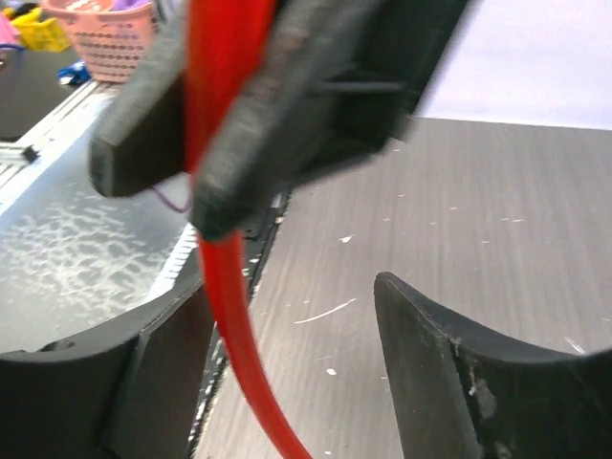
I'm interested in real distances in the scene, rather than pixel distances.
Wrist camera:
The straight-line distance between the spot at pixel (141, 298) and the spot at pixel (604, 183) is 27.1 inches.
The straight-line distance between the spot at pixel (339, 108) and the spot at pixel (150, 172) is 2.0 inches.
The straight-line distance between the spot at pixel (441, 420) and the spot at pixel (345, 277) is 16.2 inches.
